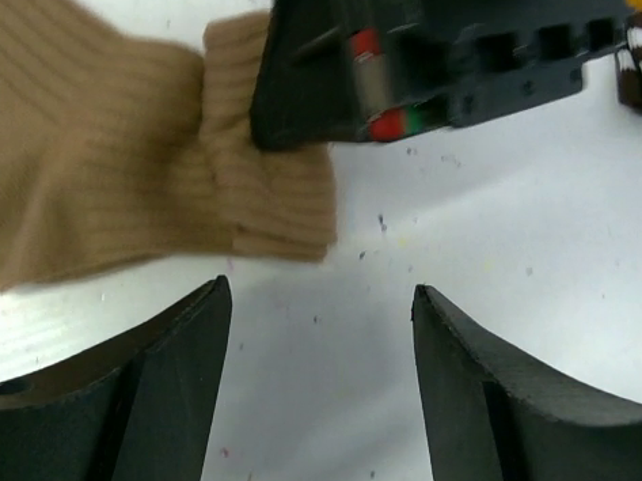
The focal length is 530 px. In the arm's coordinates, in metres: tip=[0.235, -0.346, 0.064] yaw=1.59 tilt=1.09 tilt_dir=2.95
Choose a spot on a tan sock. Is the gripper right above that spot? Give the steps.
Tan sock: at (69, 154)
Where the gripper would land: (272, 301)
Error right in the picture ≈ -0.070 m
Error up in the picture ≈ 0.042 m
Picture right, in the arm's axes = (cos(yaw), sin(yaw)) = (cos(1.59), sin(1.59)) = (-0.019, 1.000)
Picture up, in the arm's axes = (-sin(yaw), cos(yaw)) = (-1.000, -0.019)
Move = error right × picture right + error up × picture up = -0.070 × (-0.019, 1.000) + 0.042 × (-1.000, -0.019) = (-0.041, -0.071) m
New position = tip + move = (0.235, -0.346) + (-0.041, -0.071) = (0.194, -0.417) m
Length of the move = √((-0.041)² + (-0.071)²) = 0.082 m
Lined up (within 0.02 m)? 0.082 ≥ 0.02, so no
